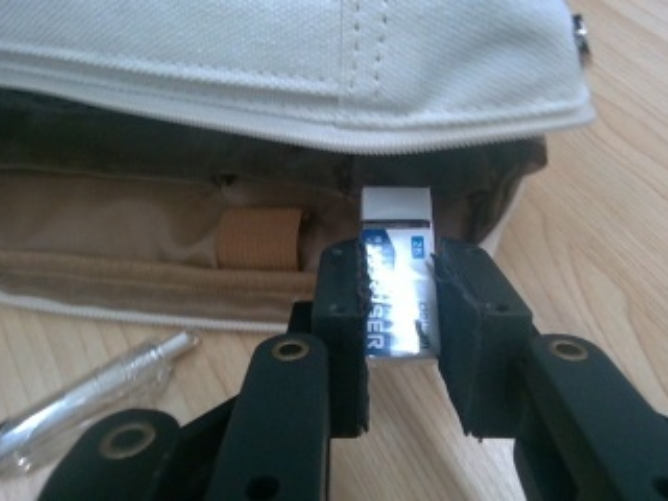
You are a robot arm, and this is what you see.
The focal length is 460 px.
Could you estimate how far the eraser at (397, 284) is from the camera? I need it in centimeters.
It's 9.2cm away.
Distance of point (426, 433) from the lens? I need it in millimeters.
It's about 122mm away.
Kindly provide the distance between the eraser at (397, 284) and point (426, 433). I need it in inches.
About 2.1in apart.
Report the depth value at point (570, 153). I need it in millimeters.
It's roughly 158mm from the lens.
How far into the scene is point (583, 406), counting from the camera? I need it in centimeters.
About 5.5cm.
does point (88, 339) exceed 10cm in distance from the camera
Yes.
